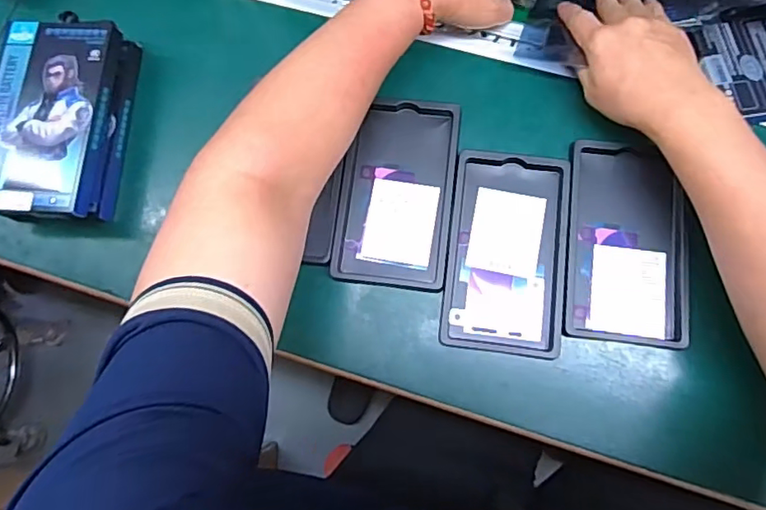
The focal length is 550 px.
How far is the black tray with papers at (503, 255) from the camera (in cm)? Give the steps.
Endpoints: (519, 155), (499, 352)
Physical size ≈ 16.1 cm
Size in pixels = √((519 - 499)² + (352 - 155)²) = 198 px
Depth = focal length × physical size / size in pixels = 550 × 16.1 / 198 = 44.7 cm
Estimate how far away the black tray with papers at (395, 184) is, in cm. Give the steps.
Endpoints: (405, 100), (385, 285)
Physical size ≈ 15.8 cm
Size in pixels = √((405 - 385)² + (285 - 100)²) = 186 px
Depth = focal length × physical size / size in pixels = 550 × 15.8 / 186 = 46.7 cm
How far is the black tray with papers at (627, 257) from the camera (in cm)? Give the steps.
Endpoints: (633, 146), (625, 342)
Physical size ≈ 15.8 cm
Size in pixels = √((633 - 625)² + (342 - 146)²) = 196 px
Depth = focal length × physical size / size in pixels = 550 × 15.8 / 196 = 44.3 cm
